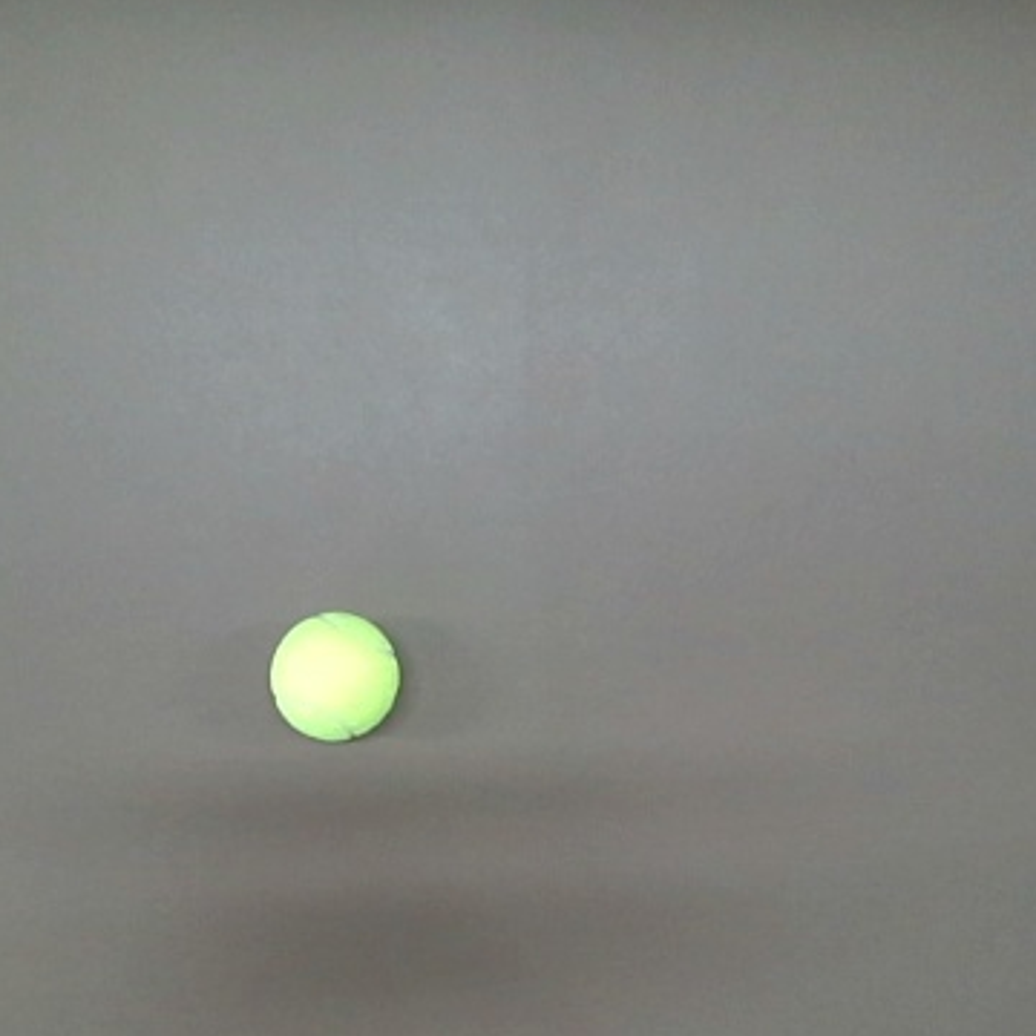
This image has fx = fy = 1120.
To grasp the yellow-green tennis ball, the gripper must open about 6cm.
Measured from the camera, the yellow-green tennis ball is 56cm away.
